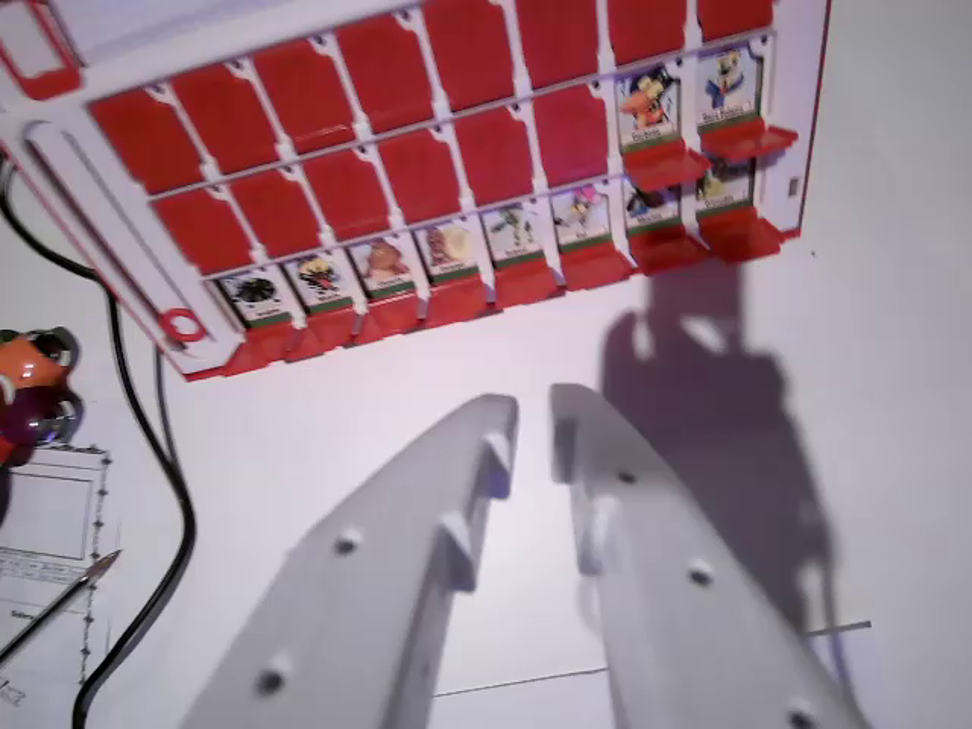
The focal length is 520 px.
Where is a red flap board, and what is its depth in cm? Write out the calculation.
Pixel: (301, 82)
Edge pixels: (275, 108), (340, 82)
Size in the image = √((340 − 275)² + (108 − 82)²) = 70 px
Real size ≈ 2.6 cm
Distance = focal length × real size / size in the image = 520 × 2.6 / 70 = 19.3 cm
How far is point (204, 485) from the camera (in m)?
0.271
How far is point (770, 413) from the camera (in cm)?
24.3
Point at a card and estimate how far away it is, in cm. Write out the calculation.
Pixel: (646, 94)
Edge pixels: (645, 71), (650, 145)
Size in the image = √((650 − 645)² + (145 − 71)²) = 74 px
Real size ≈ 2.8 cm
Distance = focal length × real size / size in the image = 520 × 2.8 / 74 = 19.7 cm
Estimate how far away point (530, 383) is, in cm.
25.8
